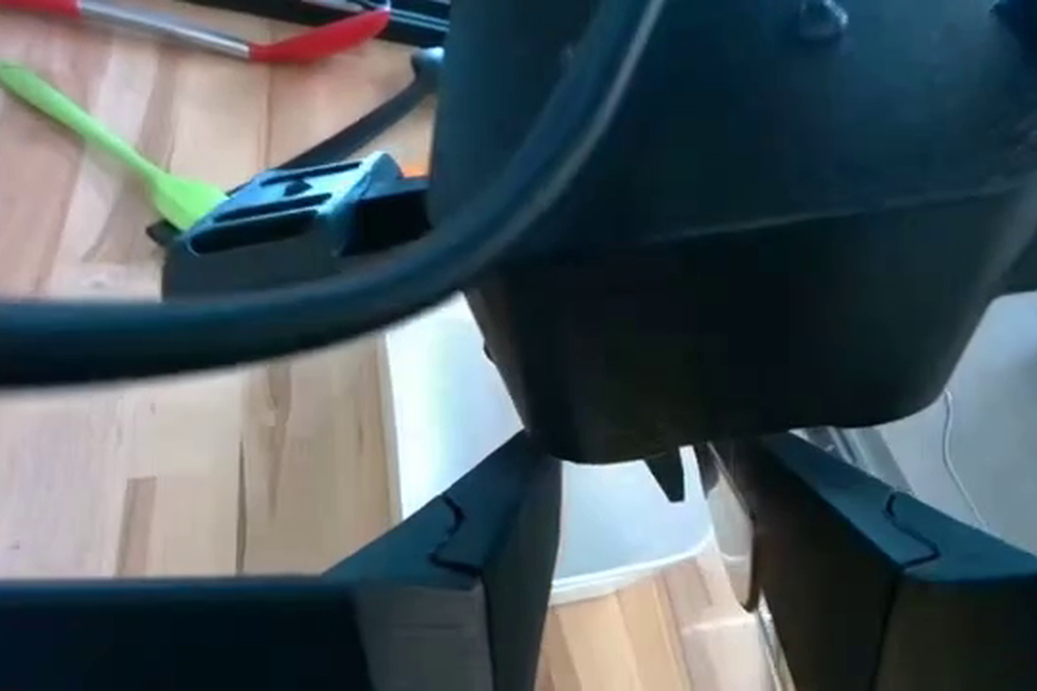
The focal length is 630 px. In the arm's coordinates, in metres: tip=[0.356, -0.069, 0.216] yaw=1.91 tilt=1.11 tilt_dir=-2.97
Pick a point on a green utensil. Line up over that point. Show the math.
Green utensil: pixel (185, 198)
Spot straight below the gripper: below the picture
Gap right in the picture ≈ -0.199 m
Gap up in the picture ≈ 0.240 m
Picture right, in the arm's axes = (cos(yaw), sin(yaw)) = (cos(1.91), sin(1.91)) = (-0.333, 0.943)
Picture up, in the arm's axes = (-sin(yaw), cos(yaw)) = (-0.943, -0.333)
Move = gap right × picture right + gap up × picture up = -0.199 × (-0.333, 0.943) + 0.240 × (-0.943, -0.333) = (-0.160, -0.268) m
New position = tip + move = (0.356, -0.069) + (-0.160, -0.268) = (0.196, -0.337) m
Length of the move = √((-0.160)² + (-0.268)²) = 0.312 m
Lined up already (within 0.02 m)? 0.312 ≥ 0.02, so no
